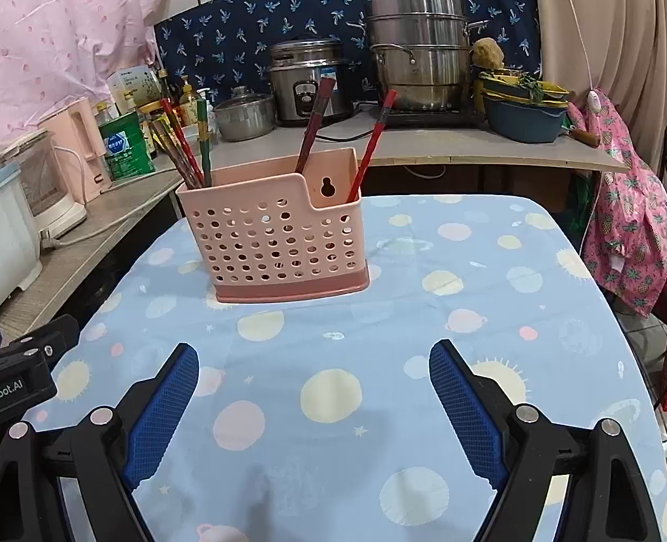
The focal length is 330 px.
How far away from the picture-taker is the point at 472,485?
0.606 feet

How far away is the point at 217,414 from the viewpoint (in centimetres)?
26.1

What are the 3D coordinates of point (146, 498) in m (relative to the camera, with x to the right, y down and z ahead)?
(-0.150, 0.191, 0.192)

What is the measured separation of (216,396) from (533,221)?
1.578 feet

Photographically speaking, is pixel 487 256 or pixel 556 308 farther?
pixel 487 256

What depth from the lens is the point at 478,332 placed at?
0.967 ft

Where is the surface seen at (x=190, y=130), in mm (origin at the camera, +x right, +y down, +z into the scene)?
(-412, -407, 833)

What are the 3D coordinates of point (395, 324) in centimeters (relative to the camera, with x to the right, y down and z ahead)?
(6.2, 5.3, 32.1)

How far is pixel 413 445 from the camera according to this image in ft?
0.724

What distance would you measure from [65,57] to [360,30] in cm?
95.2

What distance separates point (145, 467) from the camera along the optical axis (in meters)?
0.065

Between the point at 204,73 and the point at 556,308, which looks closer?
the point at 556,308

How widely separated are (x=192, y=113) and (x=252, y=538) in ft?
3.777

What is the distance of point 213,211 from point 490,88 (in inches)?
27.83

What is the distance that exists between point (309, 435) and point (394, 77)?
2.625ft

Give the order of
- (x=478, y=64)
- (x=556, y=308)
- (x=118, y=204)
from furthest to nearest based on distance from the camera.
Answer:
(x=478, y=64) > (x=118, y=204) > (x=556, y=308)

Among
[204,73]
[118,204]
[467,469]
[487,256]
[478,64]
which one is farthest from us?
[204,73]

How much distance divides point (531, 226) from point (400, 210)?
20.9 centimetres

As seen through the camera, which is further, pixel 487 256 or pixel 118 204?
pixel 118 204

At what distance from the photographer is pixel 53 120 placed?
476 millimetres

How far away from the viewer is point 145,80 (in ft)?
3.116

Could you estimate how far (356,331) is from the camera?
0.321 metres

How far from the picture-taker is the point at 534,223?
432 millimetres
